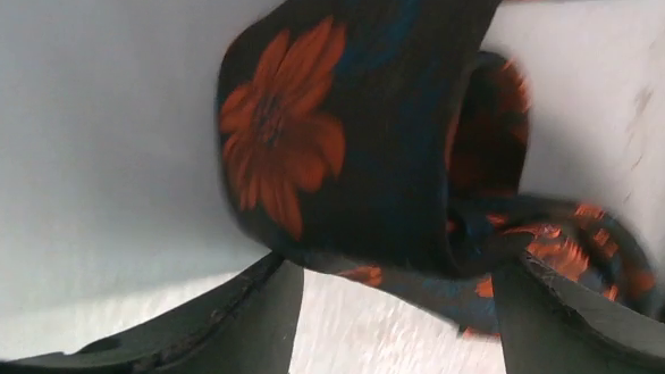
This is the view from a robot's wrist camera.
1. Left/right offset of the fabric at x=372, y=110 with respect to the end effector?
0.003 m left
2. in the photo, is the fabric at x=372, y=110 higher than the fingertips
yes
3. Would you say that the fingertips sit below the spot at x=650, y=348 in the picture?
no
